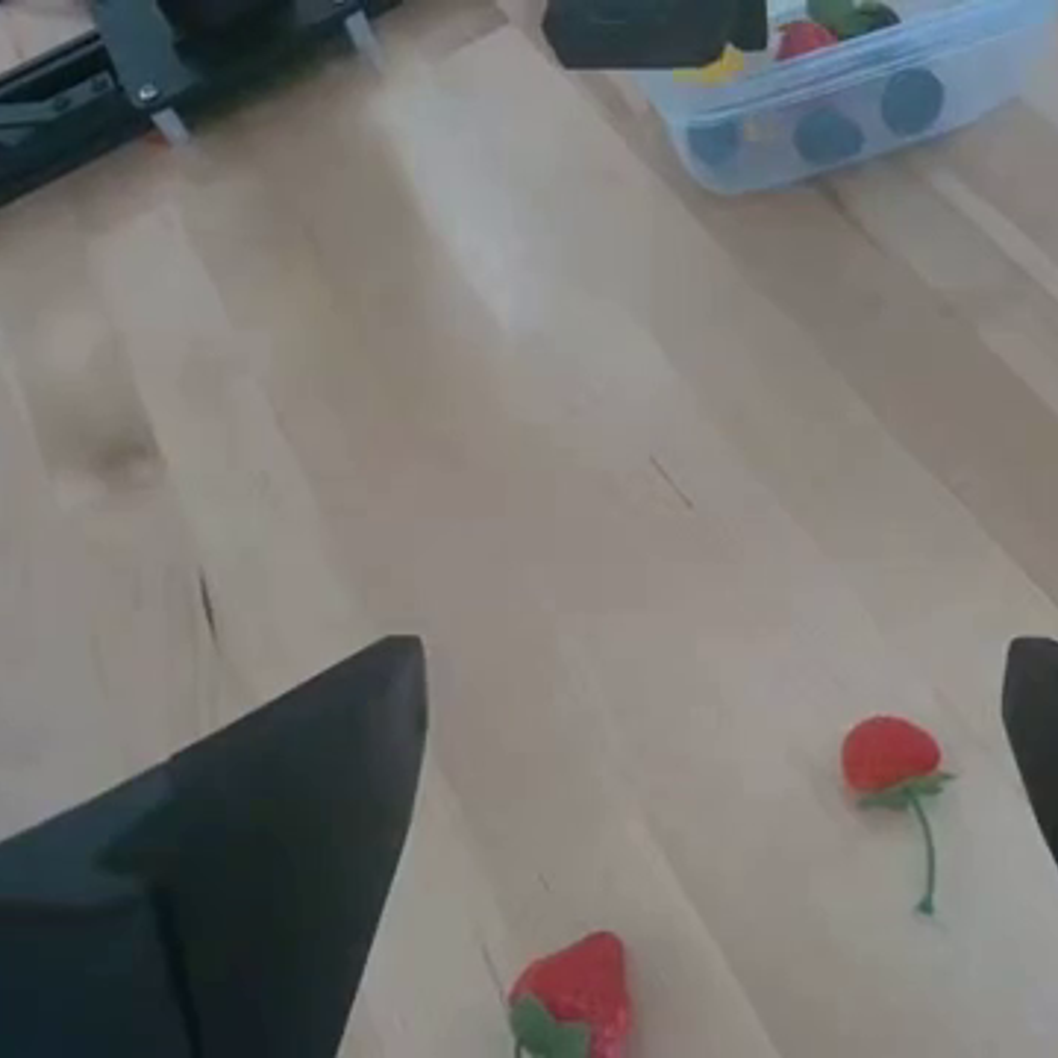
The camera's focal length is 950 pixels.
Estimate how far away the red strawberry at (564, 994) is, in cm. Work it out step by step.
Physical span ≈ 3.1 cm
Edges: (509, 994), (627, 994)
Apparent span = 627 − 509 = 118 px
Depth = focal length × physical span / apparent span = 950 × 3.1 / 118 = 25.0 cm
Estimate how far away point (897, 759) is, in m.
0.266
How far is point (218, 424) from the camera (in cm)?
38.7
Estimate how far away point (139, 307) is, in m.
0.429
